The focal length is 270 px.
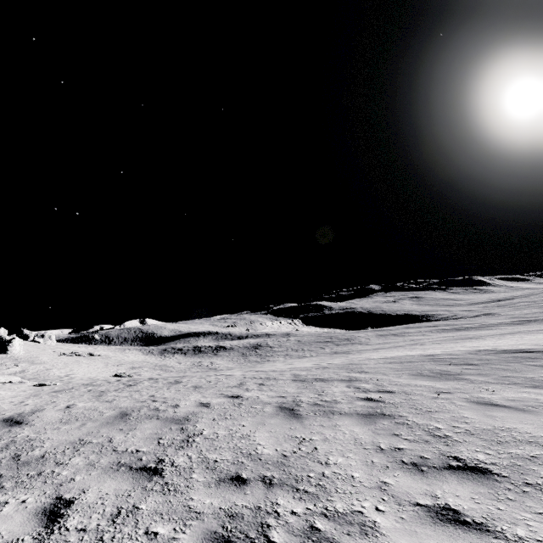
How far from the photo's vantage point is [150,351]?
6353 cm

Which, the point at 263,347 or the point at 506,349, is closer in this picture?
the point at 506,349

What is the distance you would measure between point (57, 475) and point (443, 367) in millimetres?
11769

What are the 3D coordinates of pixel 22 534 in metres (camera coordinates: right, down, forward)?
(-2.43, 2.57, 2.65)

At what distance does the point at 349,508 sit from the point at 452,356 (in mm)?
13591

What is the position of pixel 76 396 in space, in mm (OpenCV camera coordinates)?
(-7127, 4581, 9938)

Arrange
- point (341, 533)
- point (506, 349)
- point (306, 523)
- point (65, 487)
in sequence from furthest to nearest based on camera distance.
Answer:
point (506, 349), point (65, 487), point (306, 523), point (341, 533)

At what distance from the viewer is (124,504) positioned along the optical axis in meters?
3.08

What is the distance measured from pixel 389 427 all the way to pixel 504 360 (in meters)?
9.44

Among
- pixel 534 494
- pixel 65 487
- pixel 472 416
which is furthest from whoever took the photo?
pixel 472 416

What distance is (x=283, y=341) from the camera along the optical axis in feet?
209

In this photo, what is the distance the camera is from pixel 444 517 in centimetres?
246

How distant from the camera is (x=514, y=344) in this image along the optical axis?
15.5 meters

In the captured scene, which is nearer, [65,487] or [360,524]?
[360,524]

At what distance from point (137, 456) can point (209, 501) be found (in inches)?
79.3

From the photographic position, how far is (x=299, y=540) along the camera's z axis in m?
2.33

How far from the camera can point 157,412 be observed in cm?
668

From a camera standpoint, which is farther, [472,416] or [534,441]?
[472,416]

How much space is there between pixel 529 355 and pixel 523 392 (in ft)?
22.0

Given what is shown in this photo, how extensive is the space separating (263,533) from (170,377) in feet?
52.2

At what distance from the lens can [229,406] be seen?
6738 mm

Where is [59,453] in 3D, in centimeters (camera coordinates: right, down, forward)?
(-364, 313, 467)

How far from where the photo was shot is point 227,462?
3891mm
